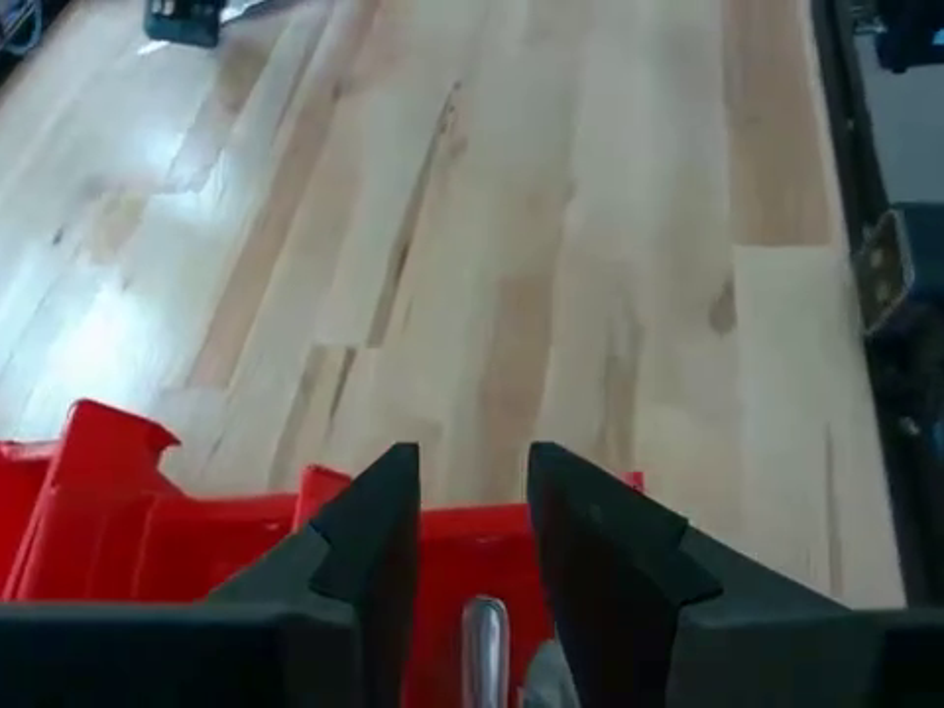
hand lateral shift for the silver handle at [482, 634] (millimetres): right by 16
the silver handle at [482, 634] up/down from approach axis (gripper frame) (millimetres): down by 135
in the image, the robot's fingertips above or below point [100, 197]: below
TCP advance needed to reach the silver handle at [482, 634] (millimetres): 106
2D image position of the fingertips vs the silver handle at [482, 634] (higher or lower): higher
